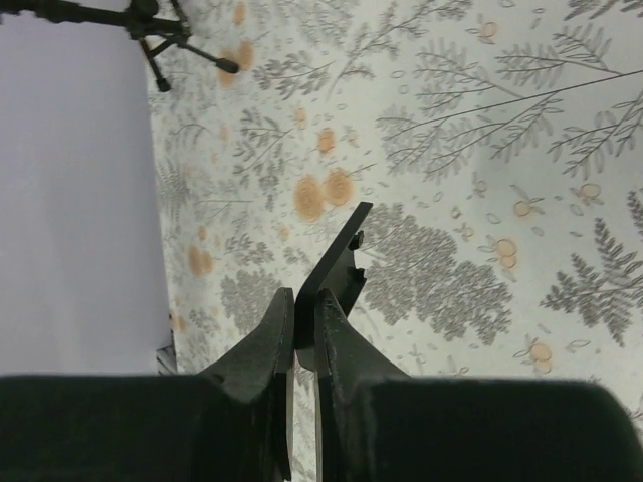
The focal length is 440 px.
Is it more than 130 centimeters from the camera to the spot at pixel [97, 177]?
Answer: No.
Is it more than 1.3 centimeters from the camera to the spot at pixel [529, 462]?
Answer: Yes.
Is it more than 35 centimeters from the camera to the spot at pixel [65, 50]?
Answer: Yes.
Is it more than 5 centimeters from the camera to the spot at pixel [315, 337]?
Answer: Yes.
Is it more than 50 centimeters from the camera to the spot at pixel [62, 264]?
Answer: Yes.
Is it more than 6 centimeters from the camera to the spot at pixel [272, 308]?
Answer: Yes.
